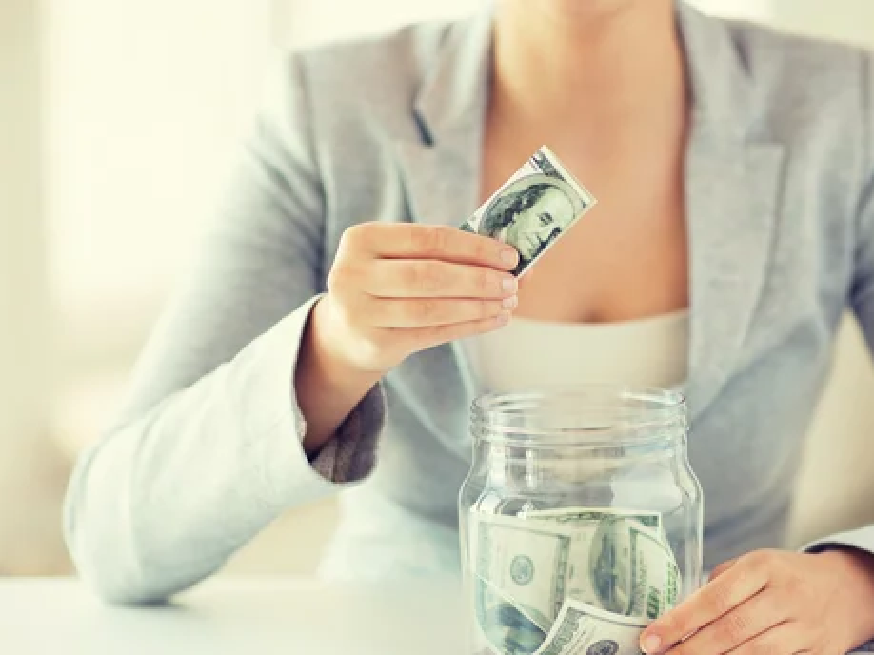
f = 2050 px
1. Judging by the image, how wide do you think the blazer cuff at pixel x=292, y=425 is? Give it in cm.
Close to 10.2 cm.
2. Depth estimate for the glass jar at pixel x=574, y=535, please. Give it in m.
I'd estimate 1.066 m.
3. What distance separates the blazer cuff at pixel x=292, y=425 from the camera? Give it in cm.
It's about 118.0 cm away.
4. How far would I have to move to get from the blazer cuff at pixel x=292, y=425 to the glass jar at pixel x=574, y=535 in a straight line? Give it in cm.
They're about 20.5 cm apart.
